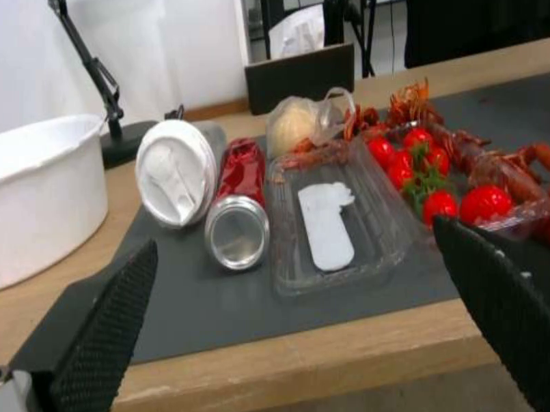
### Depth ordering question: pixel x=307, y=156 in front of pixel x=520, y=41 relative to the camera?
Yes.

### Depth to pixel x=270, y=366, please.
0.217 meters.

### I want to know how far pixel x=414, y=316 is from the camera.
0.228 meters.

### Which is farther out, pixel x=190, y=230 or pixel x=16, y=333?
Pixel x=190, y=230.

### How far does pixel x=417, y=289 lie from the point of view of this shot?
0.245 meters.

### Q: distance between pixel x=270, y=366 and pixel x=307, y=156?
0.250 meters.

